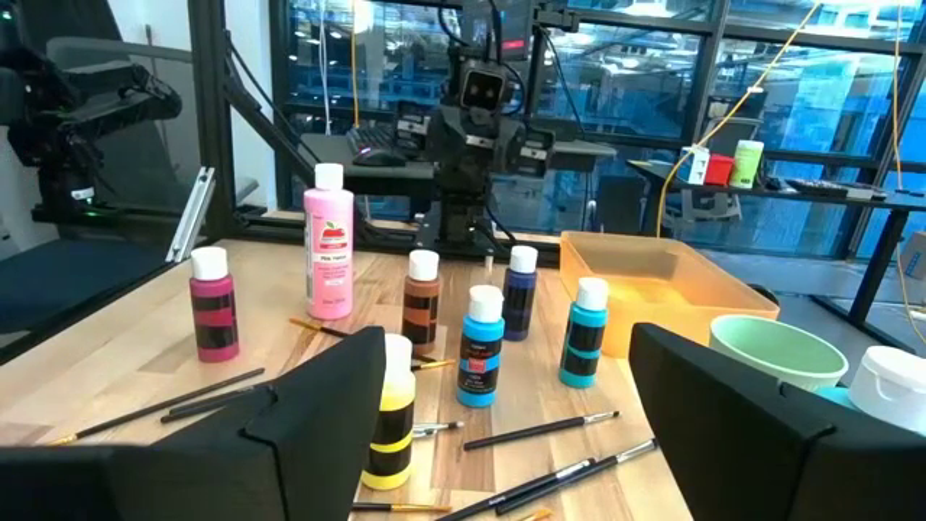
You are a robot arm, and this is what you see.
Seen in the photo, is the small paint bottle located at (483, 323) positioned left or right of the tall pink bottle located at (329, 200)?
right

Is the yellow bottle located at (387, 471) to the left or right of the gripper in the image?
left

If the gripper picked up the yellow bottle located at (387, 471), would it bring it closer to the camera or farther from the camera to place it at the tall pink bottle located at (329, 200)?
farther

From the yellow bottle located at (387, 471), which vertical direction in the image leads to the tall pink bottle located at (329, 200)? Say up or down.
up

